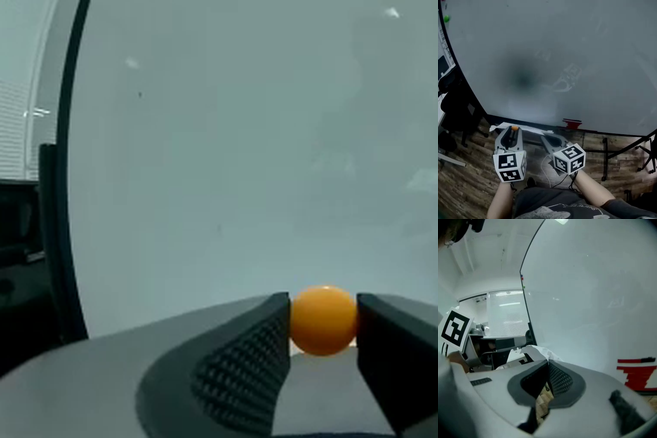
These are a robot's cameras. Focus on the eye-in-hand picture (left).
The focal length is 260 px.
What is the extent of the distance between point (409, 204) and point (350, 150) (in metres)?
0.074

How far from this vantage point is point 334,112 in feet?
0.656

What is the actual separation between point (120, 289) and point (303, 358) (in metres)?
0.209

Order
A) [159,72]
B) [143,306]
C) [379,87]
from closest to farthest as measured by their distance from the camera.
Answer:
[379,87] < [159,72] < [143,306]

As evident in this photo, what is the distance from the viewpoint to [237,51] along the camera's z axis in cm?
22.2

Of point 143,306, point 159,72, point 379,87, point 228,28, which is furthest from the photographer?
point 143,306

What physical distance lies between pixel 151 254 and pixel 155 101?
0.510 feet

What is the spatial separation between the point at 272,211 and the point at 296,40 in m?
0.162

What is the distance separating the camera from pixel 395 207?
19.4cm

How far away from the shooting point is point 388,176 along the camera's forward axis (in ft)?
0.631

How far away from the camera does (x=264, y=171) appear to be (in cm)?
23.3

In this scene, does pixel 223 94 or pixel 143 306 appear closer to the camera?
pixel 223 94

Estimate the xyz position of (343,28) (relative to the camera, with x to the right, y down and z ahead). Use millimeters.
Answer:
(104, -178, 183)

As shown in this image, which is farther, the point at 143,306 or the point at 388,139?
the point at 143,306

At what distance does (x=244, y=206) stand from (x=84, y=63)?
26.6cm

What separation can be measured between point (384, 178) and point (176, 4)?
0.289 meters

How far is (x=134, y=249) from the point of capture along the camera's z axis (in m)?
0.299

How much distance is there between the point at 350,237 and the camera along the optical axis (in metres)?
0.212

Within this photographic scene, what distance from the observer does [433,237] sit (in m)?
0.186

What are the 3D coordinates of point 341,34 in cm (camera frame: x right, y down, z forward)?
(10.2, -17.1, 18.4)

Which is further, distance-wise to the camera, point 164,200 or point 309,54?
point 164,200

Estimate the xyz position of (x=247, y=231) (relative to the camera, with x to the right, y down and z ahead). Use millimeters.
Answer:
(26, 12, 246)

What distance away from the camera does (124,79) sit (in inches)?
10.92
